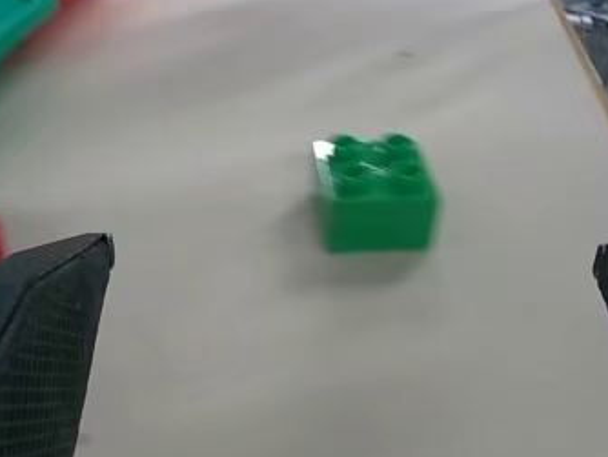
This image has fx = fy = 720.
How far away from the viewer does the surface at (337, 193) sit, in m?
about 0.204 m
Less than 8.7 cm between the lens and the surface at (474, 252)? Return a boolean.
false
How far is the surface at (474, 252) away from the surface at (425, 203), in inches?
about 0.9 in
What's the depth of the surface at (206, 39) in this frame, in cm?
about 32.4 cm
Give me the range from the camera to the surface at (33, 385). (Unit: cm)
about 7.3 cm
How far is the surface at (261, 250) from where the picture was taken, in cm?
about 21.0 cm
